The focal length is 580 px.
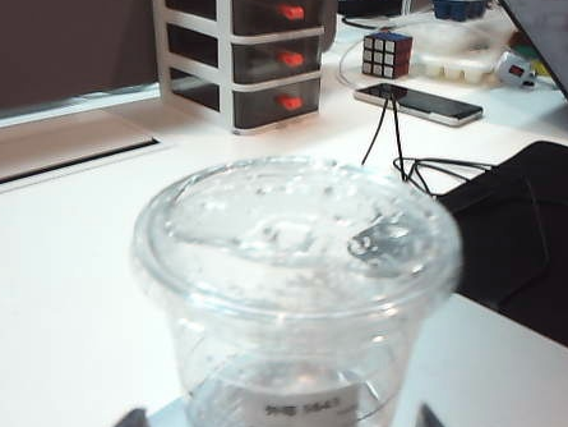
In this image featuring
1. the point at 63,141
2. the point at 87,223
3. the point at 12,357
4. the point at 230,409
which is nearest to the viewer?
the point at 230,409

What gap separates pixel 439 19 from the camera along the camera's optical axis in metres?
0.902

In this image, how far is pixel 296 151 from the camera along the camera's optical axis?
60.8 cm

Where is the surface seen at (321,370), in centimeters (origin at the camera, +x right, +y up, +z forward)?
(1.0, -4.1, 15.2)

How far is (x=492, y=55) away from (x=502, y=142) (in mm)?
321

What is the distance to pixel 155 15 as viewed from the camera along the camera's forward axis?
693mm

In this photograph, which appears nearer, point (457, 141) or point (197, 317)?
point (197, 317)

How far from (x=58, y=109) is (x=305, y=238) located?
61.5 centimetres

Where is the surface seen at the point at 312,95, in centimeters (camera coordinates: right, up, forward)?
(3.3, 14.1, 68.6)

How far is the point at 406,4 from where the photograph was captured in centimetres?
104.2

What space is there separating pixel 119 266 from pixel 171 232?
0.871 feet

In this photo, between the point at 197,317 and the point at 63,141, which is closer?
the point at 197,317

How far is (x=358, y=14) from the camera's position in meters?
1.418

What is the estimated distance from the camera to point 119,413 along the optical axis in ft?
0.975

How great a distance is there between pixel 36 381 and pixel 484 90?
2.391 feet

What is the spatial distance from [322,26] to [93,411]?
495 mm

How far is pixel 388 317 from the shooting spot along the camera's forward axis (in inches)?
5.56

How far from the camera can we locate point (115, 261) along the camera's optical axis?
41.7 cm

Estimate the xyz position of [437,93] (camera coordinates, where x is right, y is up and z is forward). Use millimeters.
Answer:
(221, 173, 817)

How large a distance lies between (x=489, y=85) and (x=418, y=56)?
0.393 ft

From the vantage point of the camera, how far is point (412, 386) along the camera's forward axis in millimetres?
282

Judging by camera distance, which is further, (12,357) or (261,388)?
(12,357)

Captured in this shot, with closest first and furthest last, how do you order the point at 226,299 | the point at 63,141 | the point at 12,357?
the point at 226,299, the point at 12,357, the point at 63,141
